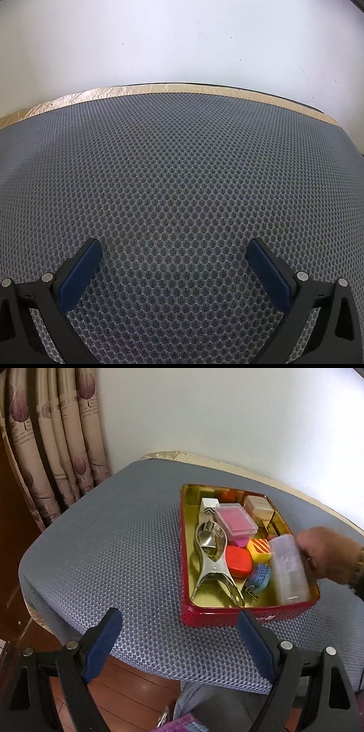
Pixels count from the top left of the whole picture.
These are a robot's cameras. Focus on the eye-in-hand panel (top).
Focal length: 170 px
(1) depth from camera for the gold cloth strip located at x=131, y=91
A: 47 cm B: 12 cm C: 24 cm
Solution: C
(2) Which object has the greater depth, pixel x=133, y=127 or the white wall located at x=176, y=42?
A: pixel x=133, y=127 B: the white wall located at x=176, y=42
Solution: B
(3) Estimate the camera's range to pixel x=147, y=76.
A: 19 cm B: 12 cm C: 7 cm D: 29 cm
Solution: D
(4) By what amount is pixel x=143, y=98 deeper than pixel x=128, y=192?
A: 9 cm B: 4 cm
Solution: A
